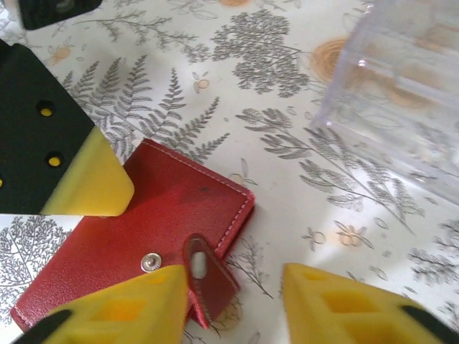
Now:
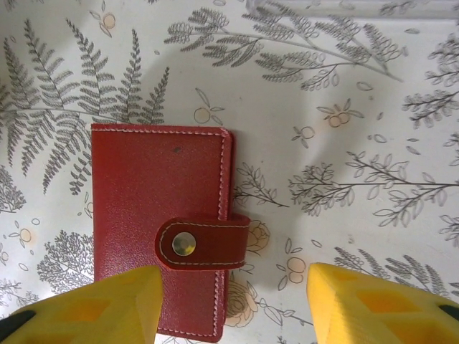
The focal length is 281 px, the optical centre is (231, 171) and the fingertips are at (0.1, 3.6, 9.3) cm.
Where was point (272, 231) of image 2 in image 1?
[244, 315]
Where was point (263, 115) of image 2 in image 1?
[287, 205]
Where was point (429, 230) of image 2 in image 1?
out of view
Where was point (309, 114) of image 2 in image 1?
[326, 223]
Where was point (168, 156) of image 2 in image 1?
[194, 190]
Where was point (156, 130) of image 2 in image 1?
[196, 168]
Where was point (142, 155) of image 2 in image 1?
[173, 180]
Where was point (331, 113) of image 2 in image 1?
[345, 231]
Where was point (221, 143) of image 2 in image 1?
[243, 203]
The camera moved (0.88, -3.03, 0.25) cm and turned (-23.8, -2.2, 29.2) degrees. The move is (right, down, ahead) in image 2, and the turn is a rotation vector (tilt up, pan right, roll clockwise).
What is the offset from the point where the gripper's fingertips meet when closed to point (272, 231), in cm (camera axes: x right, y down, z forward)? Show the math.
Match in image 1: (244, 315)
Lens distortion: small
With the camera's turn undone = (244, 315) rotated by (23.8, 2.2, -29.2) degrees = (287, 168)
Shift in y = 168 - 231 = -63 px
Pixels from centre = 168 - 171 = -3 px
Depth = (focal length * move down - pixels from centre * move ahead) / shift = (281 * (-3.03) - (-3) * 0.25) / (-63) = (-851.43 - (-0.75)) / (-63) = -850.68 / (-63) = 13.5 cm
Right of the camera = (x - centre x) * depth / focal length = (272 - 231) * 13.5 / 281 = 2.0 cm
Down from the camera = (y - centre y) * depth / focal length = (231 - 171) * 13.5 / 281 = 2.9 cm
From the fingertips = (right, down, depth) - fingertips = (2.0, 2.9, 13.5) - (0.1, 3.6, 9.3) = (1.9, -0.7, 4.2) cm
Between the fingers? no
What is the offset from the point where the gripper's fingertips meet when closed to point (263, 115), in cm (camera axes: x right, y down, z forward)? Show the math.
Match in image 1: (287, 205)
Lens distortion: small
With the camera's turn undone = (287, 205) rotated by (23.8, 2.2, -29.2) degrees = (281, 53)
Shift in y = 53 - 115 = -62 px
Pixels from centre = 53 - 171 = -118 px
Depth = (focal length * move down - pixels from centre * move ahead) / shift = (281 * (-3.03) - (-118) * 0.25) / (-62) = (-851.43 - (-29.5)) / (-62) = -821.93 / (-62) = 13.3 cm
Right of the camera = (x - centre x) * depth / focal length = (263 - 231) * 13.3 / 281 = 1.5 cm
Down from the camera = (y - centre y) * depth / focal length = (115 - 171) * 13.3 / 281 = -2.7 cm
From the fingertips = (right, down, depth) - fingertips = (1.5, -2.7, 13.3) - (0.1, 3.6, 9.3) = (1.4, -6.3, 4.0) cm
Between the fingers? no
